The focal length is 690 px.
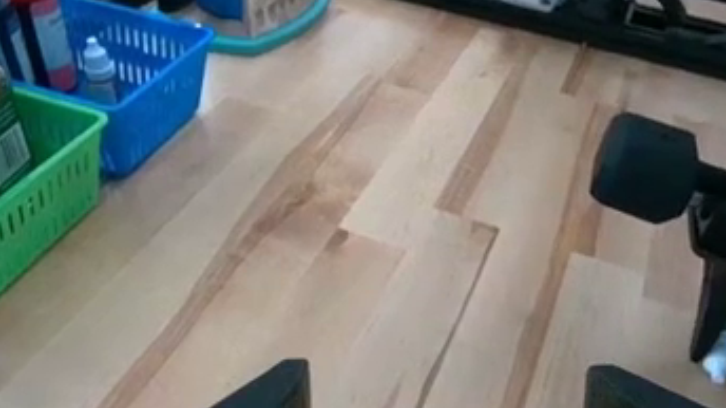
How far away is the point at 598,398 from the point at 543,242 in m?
0.31

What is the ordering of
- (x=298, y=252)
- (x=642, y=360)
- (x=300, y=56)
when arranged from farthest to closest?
1. (x=300, y=56)
2. (x=298, y=252)
3. (x=642, y=360)

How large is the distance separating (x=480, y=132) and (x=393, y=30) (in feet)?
0.53

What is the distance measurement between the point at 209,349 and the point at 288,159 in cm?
16.2

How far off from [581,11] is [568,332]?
1.189 ft

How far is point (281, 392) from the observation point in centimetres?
9.1

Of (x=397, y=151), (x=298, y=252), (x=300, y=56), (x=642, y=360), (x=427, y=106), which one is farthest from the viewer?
(x=300, y=56)

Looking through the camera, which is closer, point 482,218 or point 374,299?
point 374,299

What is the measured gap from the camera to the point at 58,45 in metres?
0.47

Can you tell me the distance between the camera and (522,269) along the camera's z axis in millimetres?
384

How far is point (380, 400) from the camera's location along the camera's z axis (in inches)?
12.19

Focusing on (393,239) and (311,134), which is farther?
(311,134)

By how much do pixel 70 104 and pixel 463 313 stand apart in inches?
9.34

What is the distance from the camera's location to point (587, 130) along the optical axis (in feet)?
1.65

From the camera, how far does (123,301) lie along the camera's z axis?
0.35 metres

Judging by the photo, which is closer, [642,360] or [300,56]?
[642,360]

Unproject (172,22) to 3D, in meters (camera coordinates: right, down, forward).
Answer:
(-0.124, -0.117, 0.463)

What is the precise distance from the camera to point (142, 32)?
47.5 centimetres

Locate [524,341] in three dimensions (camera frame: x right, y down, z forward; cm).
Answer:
(8.3, 7.0, 34.2)

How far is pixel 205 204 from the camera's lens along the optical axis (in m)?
0.41

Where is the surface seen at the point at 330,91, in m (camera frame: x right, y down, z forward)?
(-0.024, -0.082, 0.522)

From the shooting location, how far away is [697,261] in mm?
397

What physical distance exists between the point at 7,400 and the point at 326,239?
0.18 m
